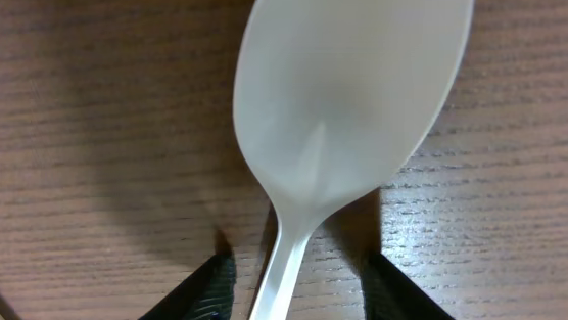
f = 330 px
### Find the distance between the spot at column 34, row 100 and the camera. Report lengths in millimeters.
Around 73 millimetres.

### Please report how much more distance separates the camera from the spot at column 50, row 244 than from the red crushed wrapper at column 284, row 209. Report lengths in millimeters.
Not found.

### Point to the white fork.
White fork not visible.

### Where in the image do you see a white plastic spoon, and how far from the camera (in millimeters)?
column 353, row 101, 63 millimetres

